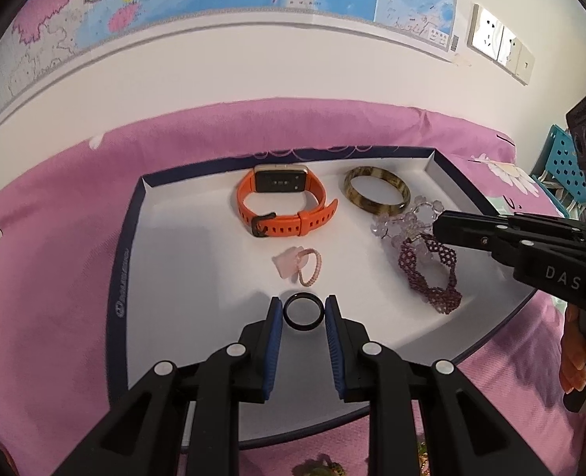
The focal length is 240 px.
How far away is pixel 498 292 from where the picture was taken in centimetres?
14.4

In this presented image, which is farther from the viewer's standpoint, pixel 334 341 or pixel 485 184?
pixel 485 184

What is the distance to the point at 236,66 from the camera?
0.21 metres

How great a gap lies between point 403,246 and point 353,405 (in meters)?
0.11

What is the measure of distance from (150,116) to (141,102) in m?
0.02

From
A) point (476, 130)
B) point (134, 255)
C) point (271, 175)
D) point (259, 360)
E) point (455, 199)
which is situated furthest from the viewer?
point (476, 130)

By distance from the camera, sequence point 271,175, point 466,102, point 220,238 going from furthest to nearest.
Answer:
1. point 466,102
2. point 271,175
3. point 220,238

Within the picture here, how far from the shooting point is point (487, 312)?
132 millimetres

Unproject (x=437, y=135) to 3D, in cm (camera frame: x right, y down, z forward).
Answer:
(22.6, -16.3, 30.7)

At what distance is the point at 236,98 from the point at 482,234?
0.27m

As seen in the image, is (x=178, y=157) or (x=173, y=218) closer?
(x=173, y=218)

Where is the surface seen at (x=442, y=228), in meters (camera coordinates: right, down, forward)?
(0.098, -0.007, 0.138)

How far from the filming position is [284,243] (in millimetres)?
164

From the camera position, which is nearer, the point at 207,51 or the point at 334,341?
the point at 334,341

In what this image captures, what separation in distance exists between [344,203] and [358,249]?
1.87 inches

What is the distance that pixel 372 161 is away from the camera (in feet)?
0.72

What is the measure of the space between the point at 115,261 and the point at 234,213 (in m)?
0.09

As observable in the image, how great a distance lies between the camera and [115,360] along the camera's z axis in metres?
0.08

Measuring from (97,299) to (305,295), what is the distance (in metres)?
0.15

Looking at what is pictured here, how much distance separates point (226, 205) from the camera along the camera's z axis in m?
0.18

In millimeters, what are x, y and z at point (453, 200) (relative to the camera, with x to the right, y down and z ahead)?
(171, -41, 214)

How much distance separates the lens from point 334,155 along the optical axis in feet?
0.68

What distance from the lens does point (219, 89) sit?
0.22 m
